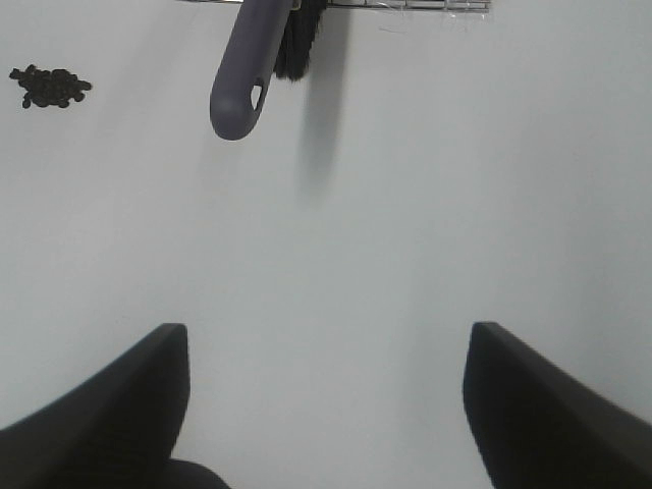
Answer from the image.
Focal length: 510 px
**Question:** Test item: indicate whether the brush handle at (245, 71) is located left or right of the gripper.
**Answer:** Left.

